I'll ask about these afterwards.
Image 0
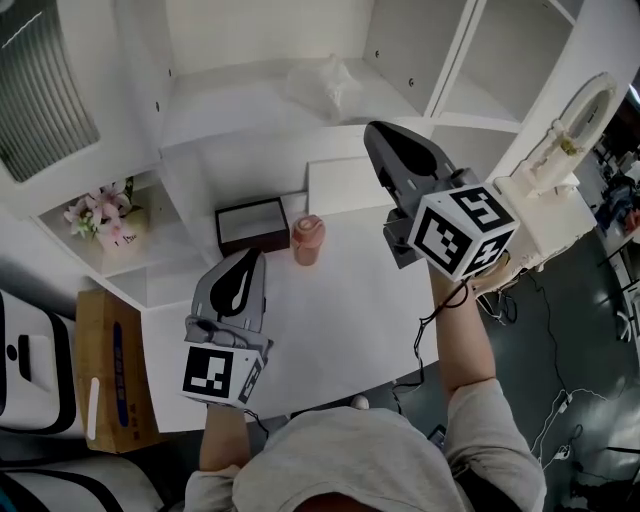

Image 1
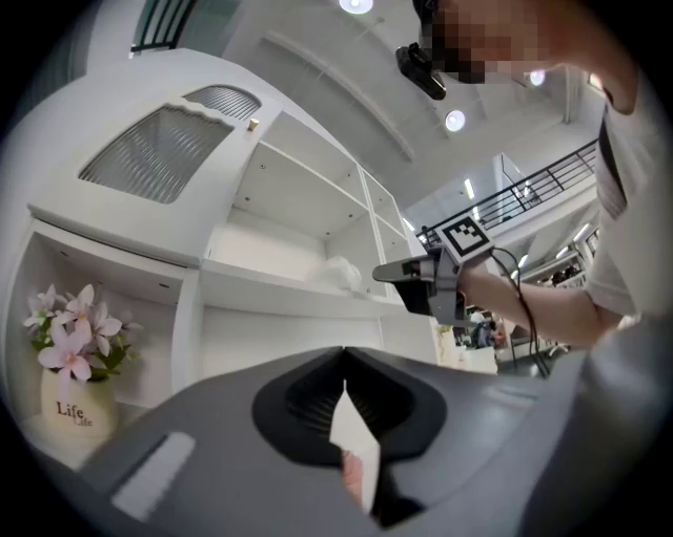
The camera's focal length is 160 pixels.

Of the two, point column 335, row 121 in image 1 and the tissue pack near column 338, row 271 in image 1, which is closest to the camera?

Of point column 335, row 121 in image 1 and the tissue pack near column 338, row 271 in image 1, the camera is closer to the tissue pack near column 338, row 271 in image 1.

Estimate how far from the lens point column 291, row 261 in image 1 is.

Point column 291, row 261 in image 1 lies at roughly 52.6 cm from the camera.

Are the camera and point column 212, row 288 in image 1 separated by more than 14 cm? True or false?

true

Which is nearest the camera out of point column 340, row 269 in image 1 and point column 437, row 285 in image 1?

Point column 340, row 269 in image 1 and point column 437, row 285 in image 1 differ in depth, and the closer of them is point column 437, row 285 in image 1.

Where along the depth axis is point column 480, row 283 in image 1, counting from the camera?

The camera sees point column 480, row 283 in image 1 at a depth of 17.8 cm.

